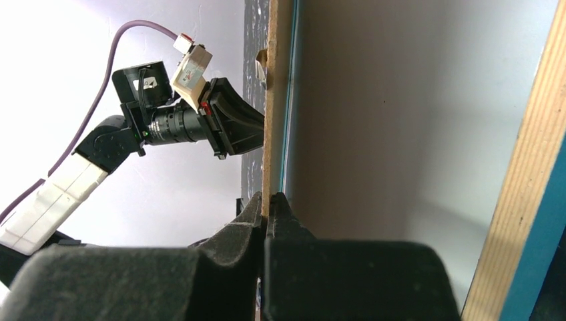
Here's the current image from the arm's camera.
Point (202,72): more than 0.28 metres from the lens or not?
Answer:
Yes
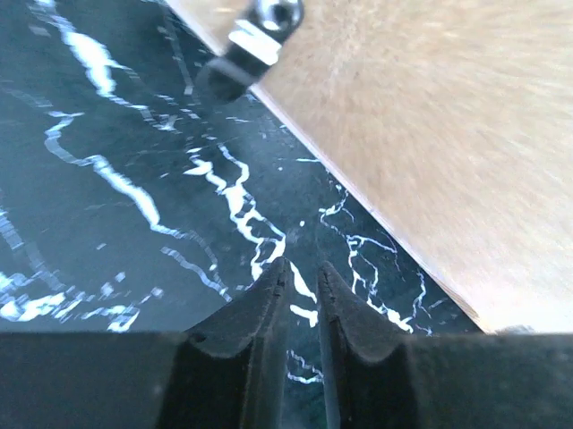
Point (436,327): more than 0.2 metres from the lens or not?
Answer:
Yes
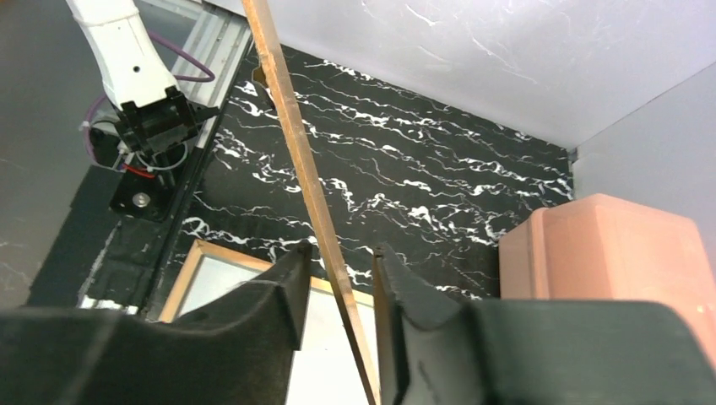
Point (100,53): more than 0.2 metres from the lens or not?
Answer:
Yes
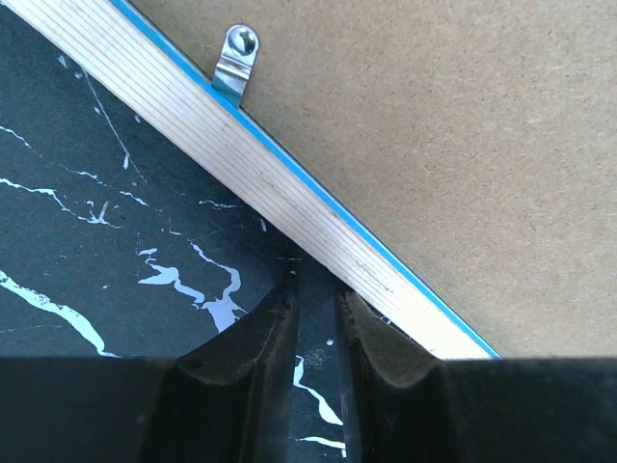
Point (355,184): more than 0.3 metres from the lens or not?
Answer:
No
